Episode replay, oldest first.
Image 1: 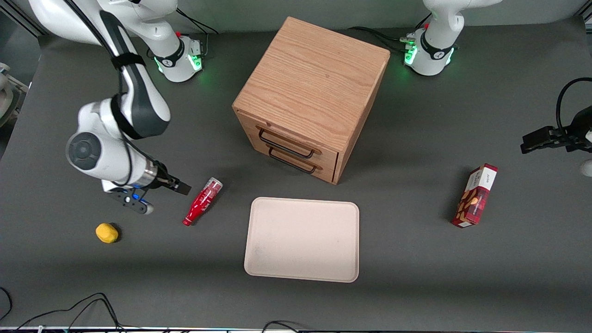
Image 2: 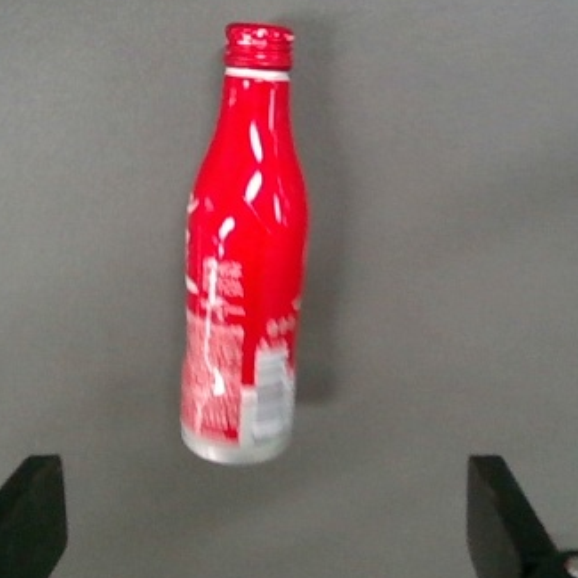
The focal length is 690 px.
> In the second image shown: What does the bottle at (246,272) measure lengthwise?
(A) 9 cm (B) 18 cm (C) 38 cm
B
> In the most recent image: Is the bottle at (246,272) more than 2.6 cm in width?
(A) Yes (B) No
A
